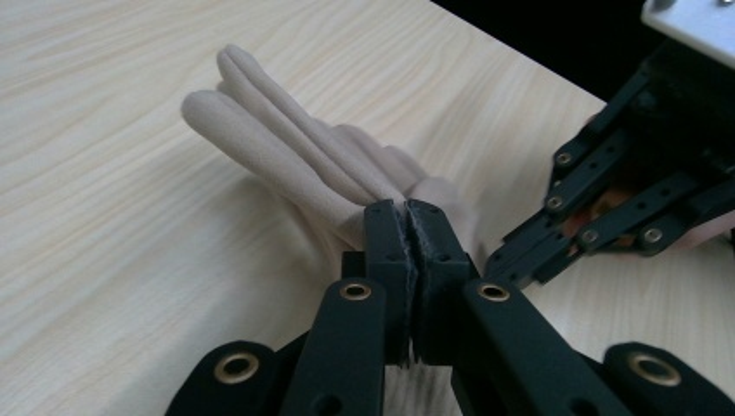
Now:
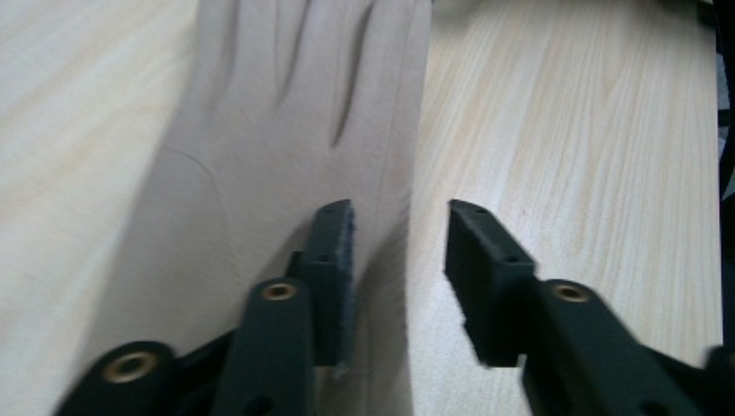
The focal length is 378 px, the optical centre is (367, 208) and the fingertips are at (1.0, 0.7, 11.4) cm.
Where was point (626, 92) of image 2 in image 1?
[659, 298]
